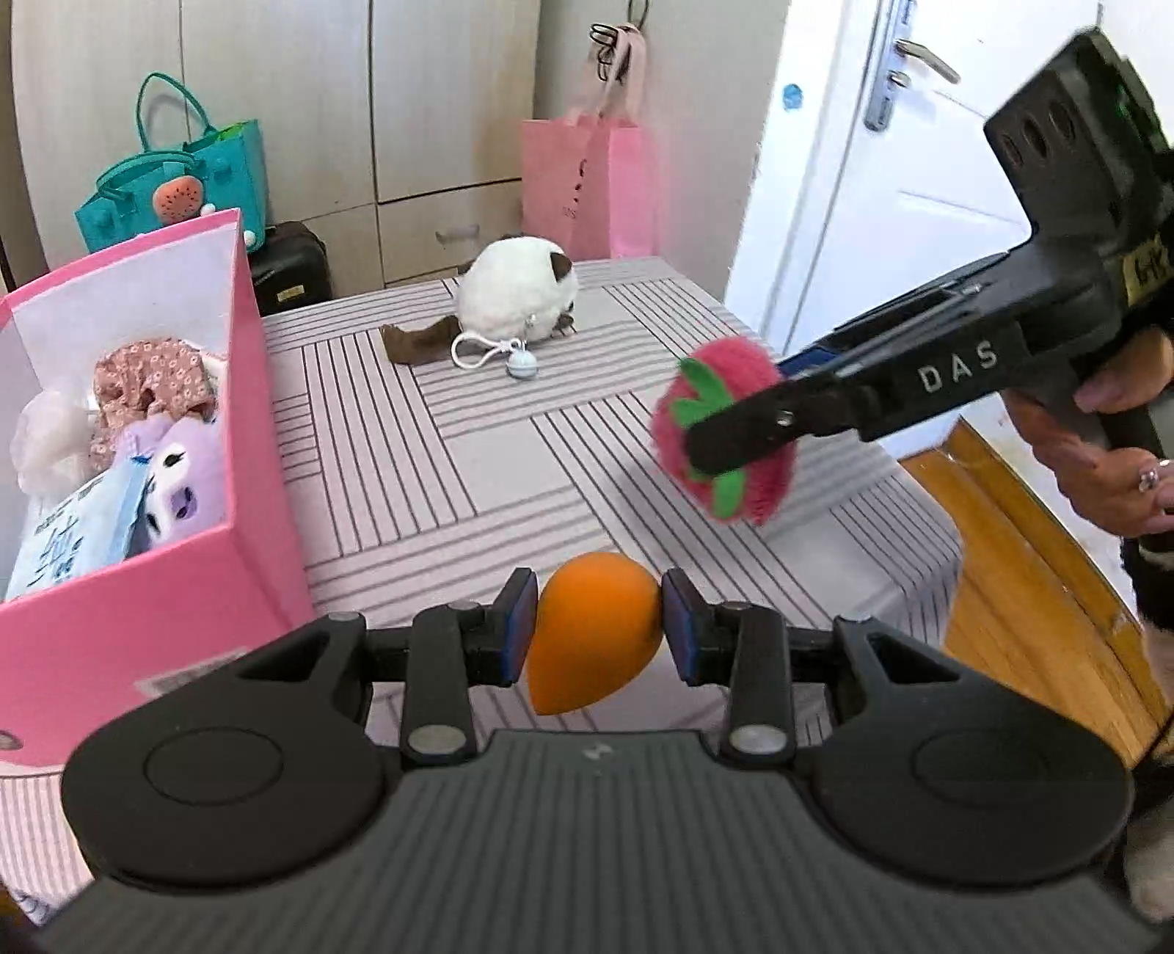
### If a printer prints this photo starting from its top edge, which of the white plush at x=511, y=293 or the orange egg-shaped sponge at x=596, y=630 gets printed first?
The white plush.

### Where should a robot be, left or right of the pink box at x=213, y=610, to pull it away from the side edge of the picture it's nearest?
Right.

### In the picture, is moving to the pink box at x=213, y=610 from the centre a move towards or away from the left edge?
Towards.

